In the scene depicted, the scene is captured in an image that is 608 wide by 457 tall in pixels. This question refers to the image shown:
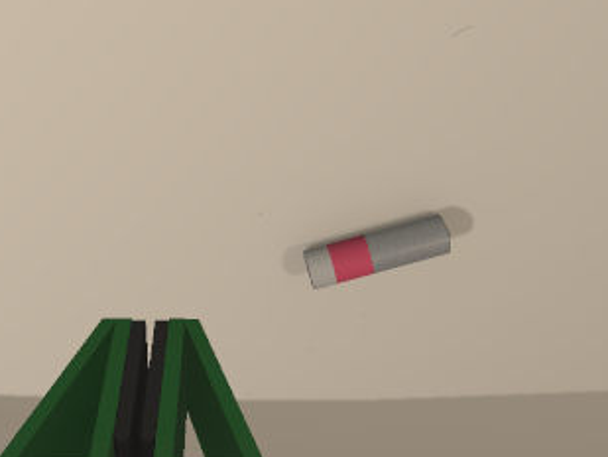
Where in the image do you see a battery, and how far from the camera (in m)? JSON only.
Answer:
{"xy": [378, 251], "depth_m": 0.335}

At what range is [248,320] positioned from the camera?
1.186 ft

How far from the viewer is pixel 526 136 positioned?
33.1cm

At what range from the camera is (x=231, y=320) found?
36.0 centimetres

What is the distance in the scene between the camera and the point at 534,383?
0.42 metres

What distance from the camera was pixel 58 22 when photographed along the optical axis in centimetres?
26.7

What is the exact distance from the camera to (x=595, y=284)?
388 mm

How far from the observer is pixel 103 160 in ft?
0.99
